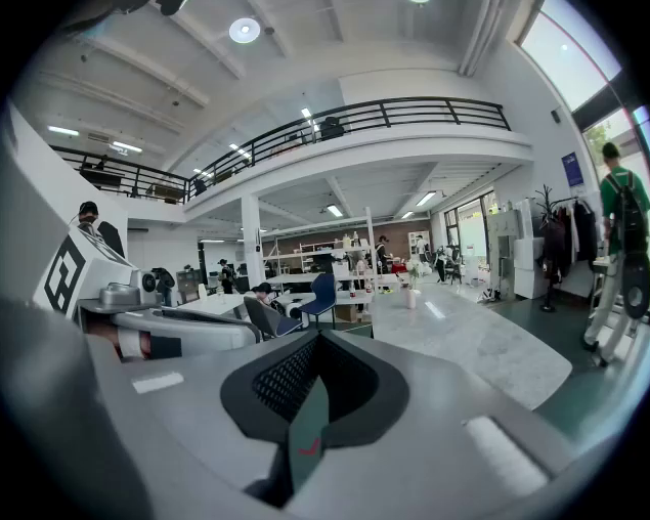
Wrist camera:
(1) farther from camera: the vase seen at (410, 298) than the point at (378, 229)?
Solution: nope
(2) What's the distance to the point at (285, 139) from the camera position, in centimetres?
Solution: 257.9 cm
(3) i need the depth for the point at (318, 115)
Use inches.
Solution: 87.5 in
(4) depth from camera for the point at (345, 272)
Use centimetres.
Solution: 232.0 cm
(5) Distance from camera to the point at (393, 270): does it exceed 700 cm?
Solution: nope
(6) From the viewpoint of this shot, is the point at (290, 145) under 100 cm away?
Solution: nope
